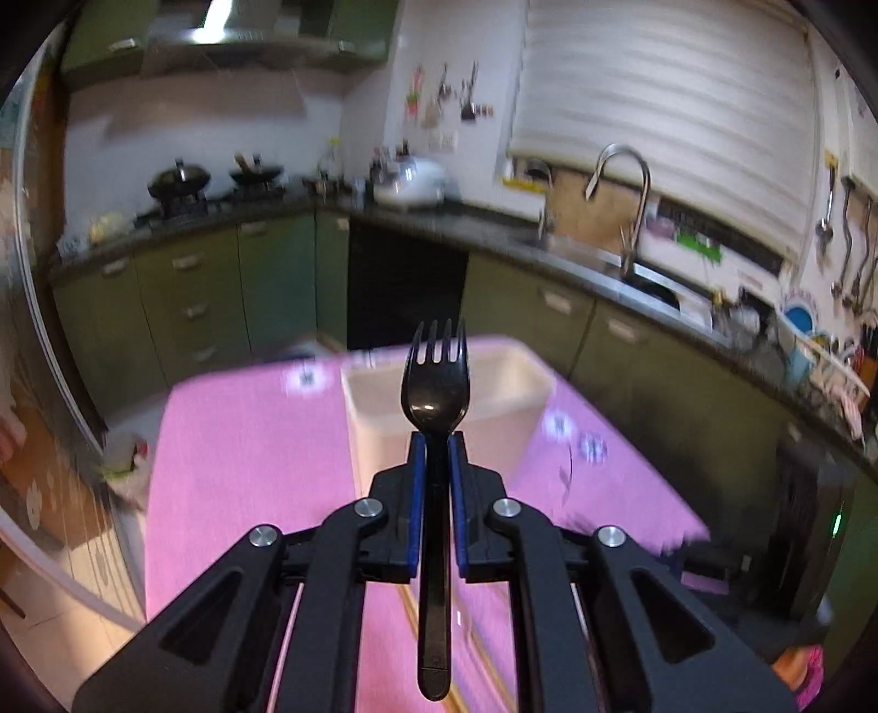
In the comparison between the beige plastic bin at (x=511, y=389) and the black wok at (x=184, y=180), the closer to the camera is the beige plastic bin.
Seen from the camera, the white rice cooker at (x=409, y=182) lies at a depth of 124.6 centimetres.
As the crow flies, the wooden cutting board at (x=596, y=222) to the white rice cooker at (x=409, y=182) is 77.2 centimetres.
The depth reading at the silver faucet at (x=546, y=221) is 121.5 centimetres.
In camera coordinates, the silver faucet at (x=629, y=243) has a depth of 99.2 centimetres.
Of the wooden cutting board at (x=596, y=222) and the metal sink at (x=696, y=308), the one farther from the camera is the wooden cutting board.
